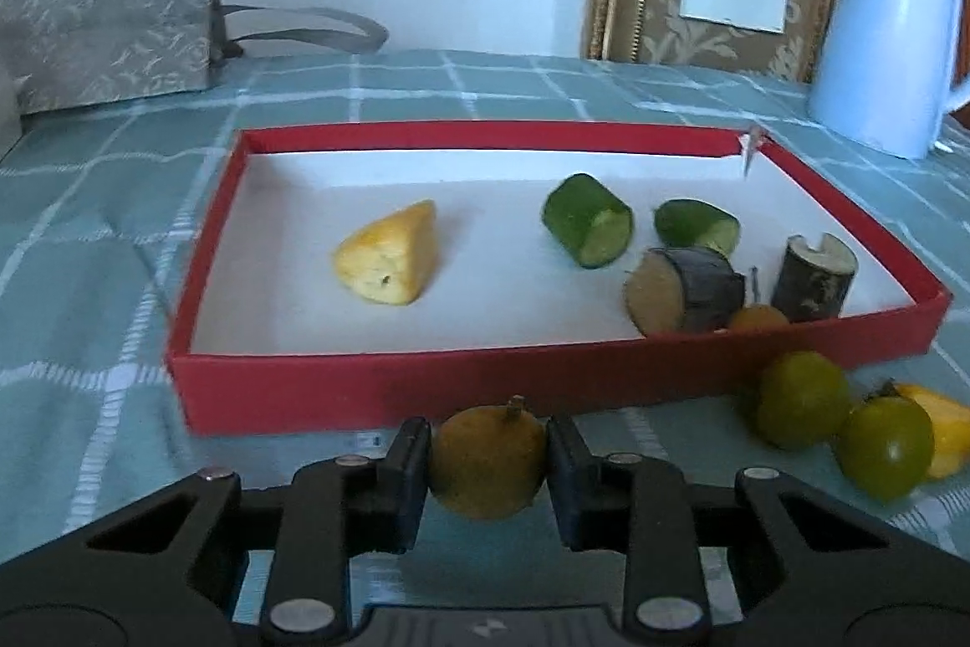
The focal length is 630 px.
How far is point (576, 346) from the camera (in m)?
0.181
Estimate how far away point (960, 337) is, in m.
0.261
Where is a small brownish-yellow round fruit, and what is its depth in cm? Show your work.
Position in the image: (487, 453)
Opposite edges: (484, 406), (493, 520)
Size in pixels = √((493 - 484)² + (520 - 406)²) = 114 px
Real size ≈ 2.5 cm
Distance from the camera = focal length · real size / size in pixels = 630 · 2.5 / 114 = 13.8 cm
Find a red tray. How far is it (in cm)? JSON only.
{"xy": [410, 386], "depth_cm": 17.7}
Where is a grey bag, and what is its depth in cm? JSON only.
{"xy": [84, 26], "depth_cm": 39.5}
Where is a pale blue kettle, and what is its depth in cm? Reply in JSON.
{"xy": [904, 43], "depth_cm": 48.5}
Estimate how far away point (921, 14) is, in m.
0.467
